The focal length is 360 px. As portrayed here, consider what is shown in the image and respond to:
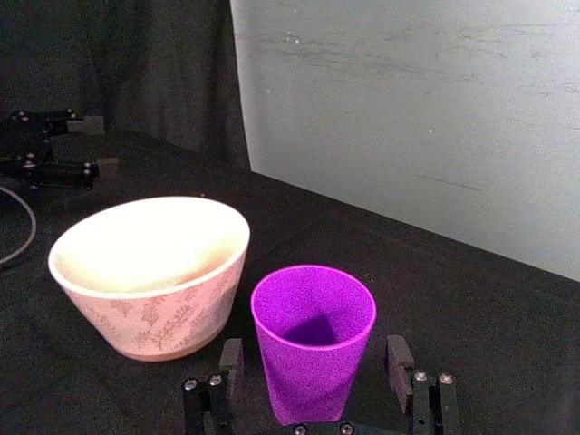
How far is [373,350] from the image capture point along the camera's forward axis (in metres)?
0.276

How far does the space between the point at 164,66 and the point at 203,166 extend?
38.6cm

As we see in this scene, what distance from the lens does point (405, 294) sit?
0.326 m

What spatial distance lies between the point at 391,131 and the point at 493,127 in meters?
0.185

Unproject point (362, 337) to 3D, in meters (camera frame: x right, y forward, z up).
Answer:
(0.033, 0.161, -0.054)

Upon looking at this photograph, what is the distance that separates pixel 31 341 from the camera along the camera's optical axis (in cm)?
26.8

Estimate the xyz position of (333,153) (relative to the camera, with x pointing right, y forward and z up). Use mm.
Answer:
(103, 826, 149)

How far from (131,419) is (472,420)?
216mm

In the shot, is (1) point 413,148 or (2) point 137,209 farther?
(1) point 413,148

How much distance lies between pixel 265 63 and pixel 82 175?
653mm

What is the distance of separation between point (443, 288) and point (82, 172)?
0.345 metres

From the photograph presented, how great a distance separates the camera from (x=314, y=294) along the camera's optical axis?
21.3 cm

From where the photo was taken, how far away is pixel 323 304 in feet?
0.701

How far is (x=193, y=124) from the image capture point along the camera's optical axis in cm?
89.7

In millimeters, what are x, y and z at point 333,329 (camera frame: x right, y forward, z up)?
(27, 217, -68)

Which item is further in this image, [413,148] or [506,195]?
[413,148]

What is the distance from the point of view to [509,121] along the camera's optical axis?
1.910 ft

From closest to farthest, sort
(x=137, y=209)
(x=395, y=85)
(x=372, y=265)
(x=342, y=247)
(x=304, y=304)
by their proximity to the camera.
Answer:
(x=304, y=304)
(x=137, y=209)
(x=372, y=265)
(x=342, y=247)
(x=395, y=85)

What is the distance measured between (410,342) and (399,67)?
54.8 centimetres

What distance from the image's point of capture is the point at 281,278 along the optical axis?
201 millimetres

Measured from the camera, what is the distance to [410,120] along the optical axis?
68.5 cm

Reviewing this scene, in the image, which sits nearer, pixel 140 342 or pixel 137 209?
pixel 140 342

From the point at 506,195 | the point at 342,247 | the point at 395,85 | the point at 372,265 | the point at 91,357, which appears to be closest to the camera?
the point at 91,357
